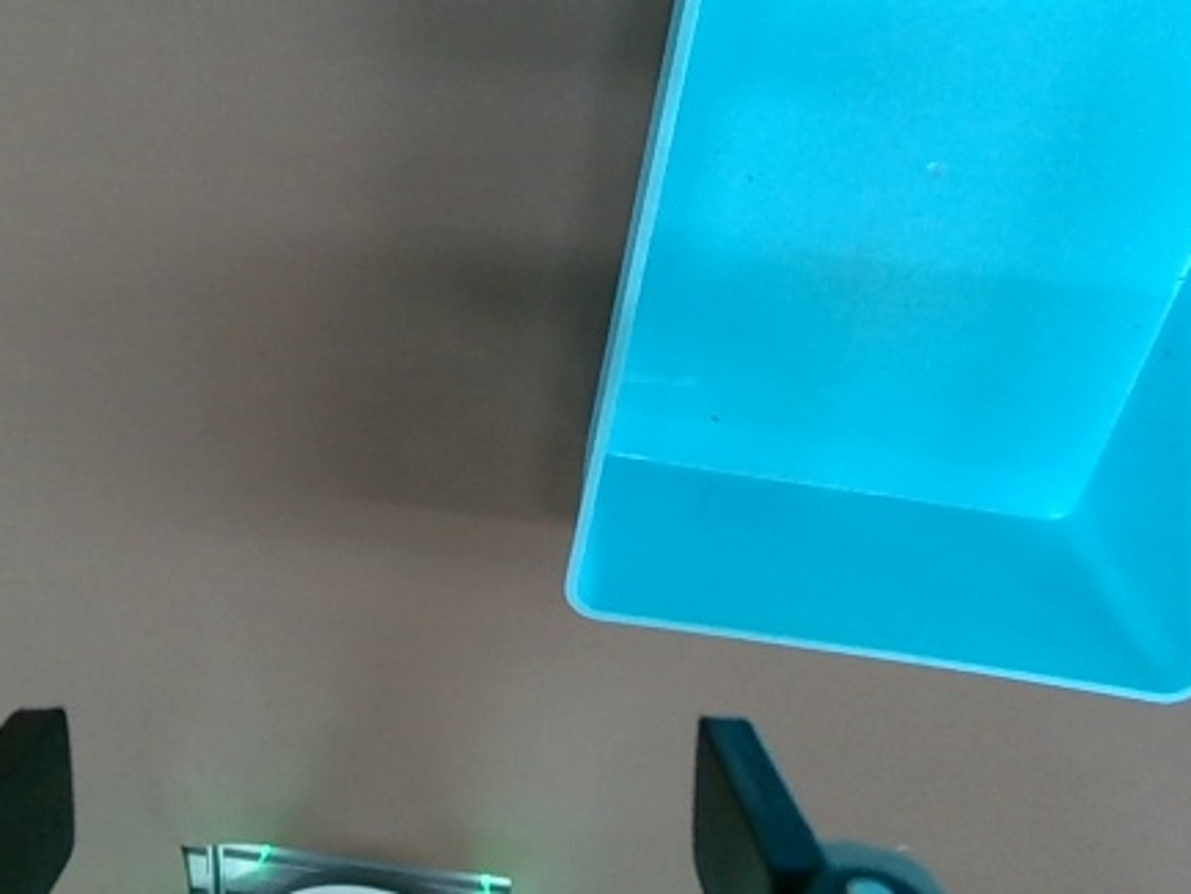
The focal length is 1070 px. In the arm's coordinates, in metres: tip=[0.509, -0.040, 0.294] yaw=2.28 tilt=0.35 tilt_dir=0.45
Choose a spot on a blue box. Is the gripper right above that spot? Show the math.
Blue box: pixel (966, 391)
Where the gripper would land: (494, 185)
Error right in the image: about 0.203 m
Error up in the image: about -0.090 m
Image right, in the arm's axes = (cos(yaw), sin(yaw)) = (cos(2.28), sin(2.28)) = (-0.651, 0.759)
Image up, in the arm's axes = (-sin(yaw), cos(yaw)) = (-0.759, -0.651)
Move = error right * image right + error up * image up = 0.203 * (-0.651, 0.759) + (-0.090) * (-0.759, -0.651) = (-0.064, 0.213) m
Target = tip + move = (0.509, -0.040) + (-0.064, 0.213) = (0.445, 0.173) m
Distance to move = sqrt((-0.064)^2 + 0.213^2) = 0.222 m
Lined up (within 0.02 m)? 0.222 >= 0.02, so no
